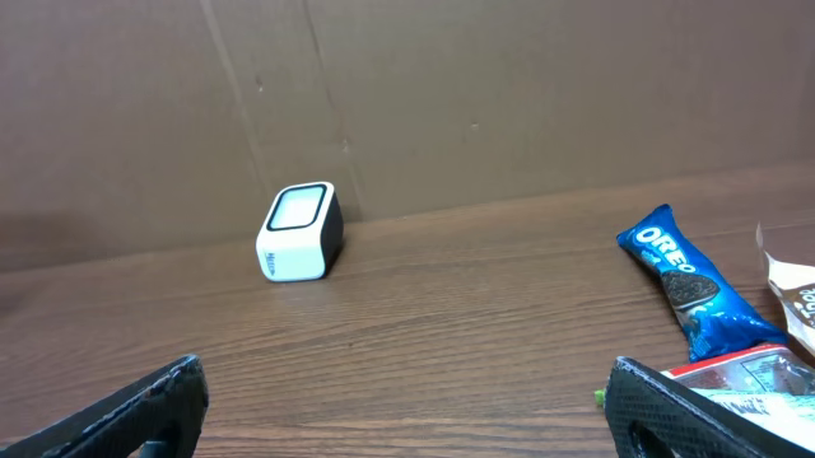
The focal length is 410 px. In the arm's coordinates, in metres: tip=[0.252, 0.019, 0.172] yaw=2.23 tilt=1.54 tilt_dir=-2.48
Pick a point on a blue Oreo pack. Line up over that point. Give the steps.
Blue Oreo pack: pixel (726, 326)
Spot straight below the gripper: below the picture
Offset right in the picture ≈ 0.197 m
Offset up in the picture ≈ 0.157 m
Picture right, in the arm's axes = (cos(yaw), sin(yaw)) = (cos(2.23), sin(2.23)) = (-0.612, 0.790)
Picture up, in the arm's axes = (-sin(yaw), cos(yaw)) = (-0.790, -0.612)
Move = offset right · picture right + offset up · picture up = 0.197 · (-0.612, 0.790) + 0.157 · (-0.790, -0.612) = (-0.245, 0.060) m
Target = tip + move = (0.252, 0.019) + (-0.245, 0.060) = (0.007, 0.079) m
Length of the move = √((-0.245)² + 0.060²) = 0.252 m
Lined up before the move (within 0.02 m)? 0.252 ≥ 0.02, so no
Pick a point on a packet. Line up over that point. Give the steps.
Packet: pixel (791, 277)
Spot straight below the gripper: below the picture
Offset right in the picture ≈ 0.271 m
Offset up in the picture ≈ 0.196 m
Picture right, in the arm's axes = (cos(yaw), sin(yaw)) = (cos(2.23), sin(2.23)) = (-0.612, 0.790)
Picture up, in the arm's axes = (-sin(yaw), cos(yaw)) = (-0.790, -0.612)
Move = offset right · picture right + offset up · picture up = 0.271 · (-0.612, 0.790) + 0.196 · (-0.790, -0.612) = (-0.321, 0.094) m
Target = tip + move = (0.252, 0.019) + (-0.321, 0.094) = (-0.069, 0.113) m
Length of the move = √((-0.321)² + 0.094²) = 0.334 m
Lined up before the move (within 0.02 m)? 0.334 ≥ 0.02, so no
